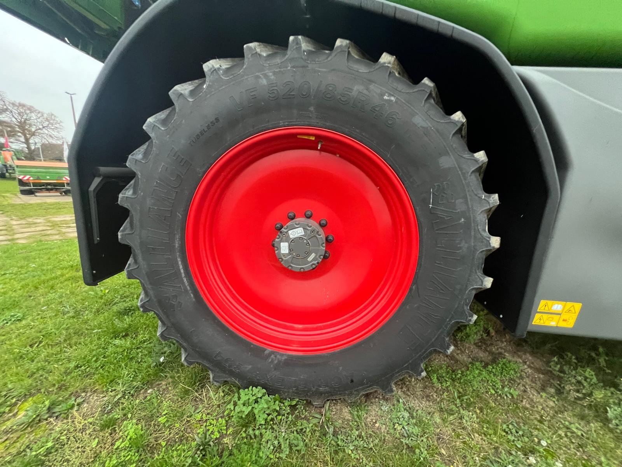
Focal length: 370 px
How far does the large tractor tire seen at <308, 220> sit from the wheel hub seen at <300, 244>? 0.16 m
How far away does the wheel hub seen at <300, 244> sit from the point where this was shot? 1.97 m
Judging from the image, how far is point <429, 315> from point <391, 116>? 1.00 m
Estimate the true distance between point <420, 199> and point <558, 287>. 0.84 m
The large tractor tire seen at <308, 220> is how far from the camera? 2.04 m
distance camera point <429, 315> 1.89 m
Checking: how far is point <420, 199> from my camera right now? 1.82 m
